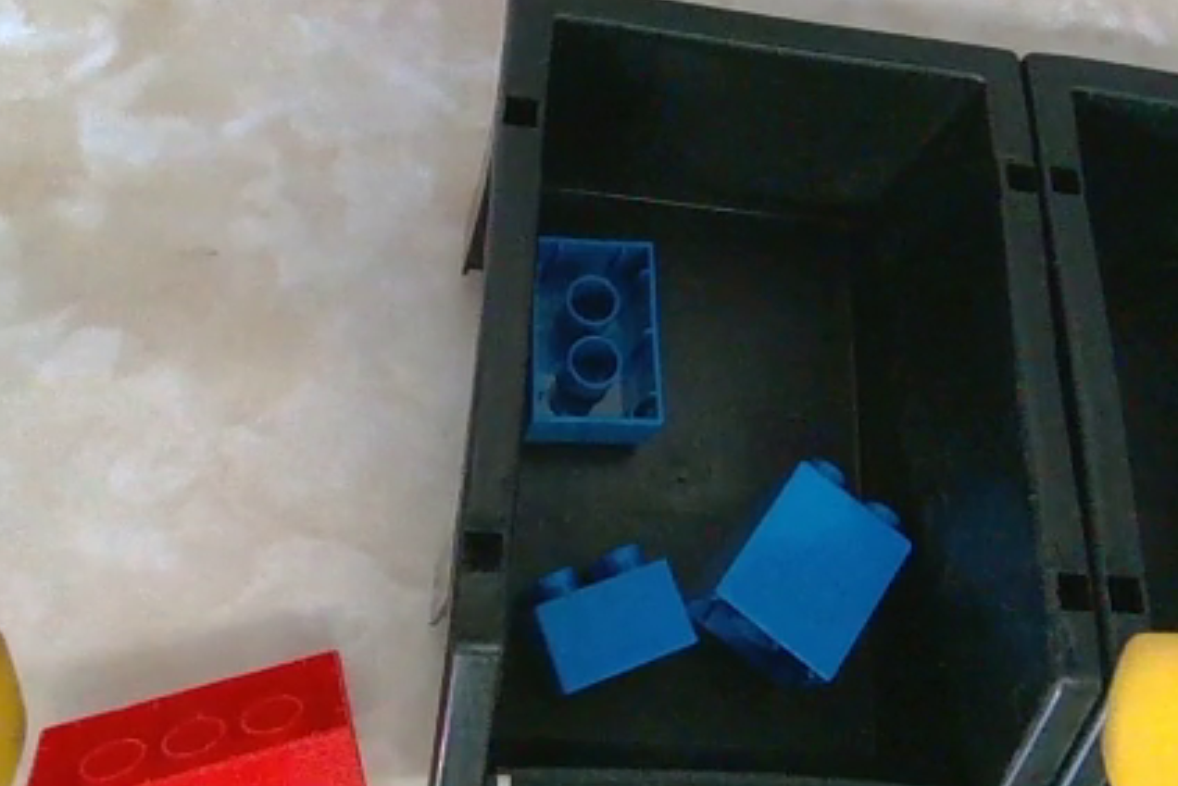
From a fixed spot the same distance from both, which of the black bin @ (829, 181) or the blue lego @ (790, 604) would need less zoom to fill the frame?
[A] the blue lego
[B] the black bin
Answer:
[B] the black bin
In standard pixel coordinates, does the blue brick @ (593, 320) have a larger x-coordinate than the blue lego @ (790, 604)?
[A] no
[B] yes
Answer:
[A] no
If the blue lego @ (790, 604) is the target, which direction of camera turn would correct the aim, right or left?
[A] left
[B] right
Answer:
[B] right
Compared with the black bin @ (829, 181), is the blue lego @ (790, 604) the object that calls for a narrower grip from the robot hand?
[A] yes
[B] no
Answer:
[A] yes
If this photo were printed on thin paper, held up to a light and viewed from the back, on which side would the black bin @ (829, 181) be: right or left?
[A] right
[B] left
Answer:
[B] left
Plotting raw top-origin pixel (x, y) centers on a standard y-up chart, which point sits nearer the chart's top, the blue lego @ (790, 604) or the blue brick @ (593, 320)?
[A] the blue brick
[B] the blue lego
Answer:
[B] the blue lego
